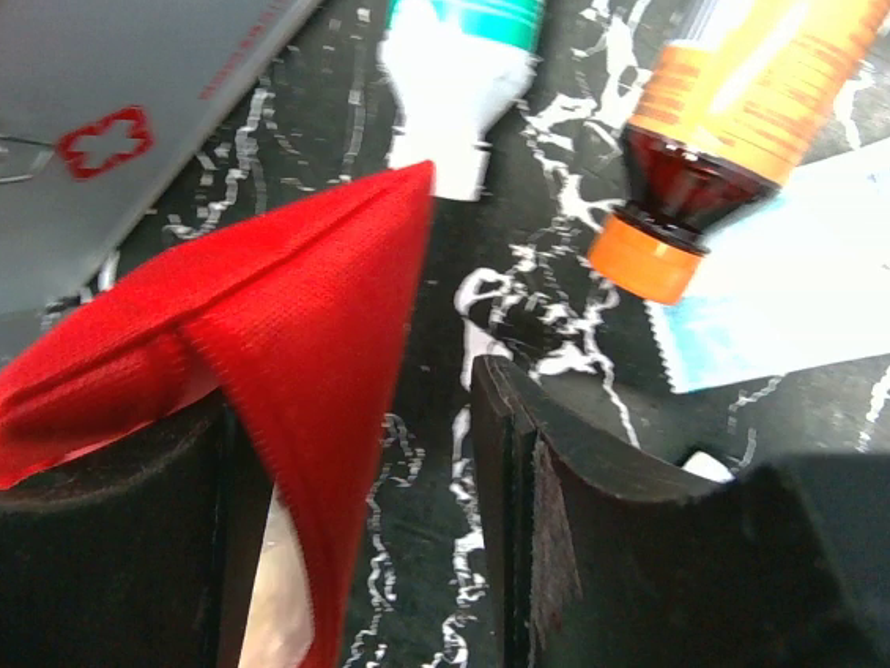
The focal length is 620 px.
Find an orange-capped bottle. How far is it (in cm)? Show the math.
Pixel: (742, 70)
Opposite edges: (674, 39), (817, 132)
Size in pixels = sqrt((817 - 674)**2 + (132 - 39)**2) = 171 px
Real size ~ 4.0 cm
Depth = focal length * real size / size in pixels = 620 * 4.0 / 171 = 14.5 cm
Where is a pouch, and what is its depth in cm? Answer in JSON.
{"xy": [320, 325], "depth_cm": 11.8}
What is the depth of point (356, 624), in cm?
27.5
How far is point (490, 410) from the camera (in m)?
0.112
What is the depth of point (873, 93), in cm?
16.5
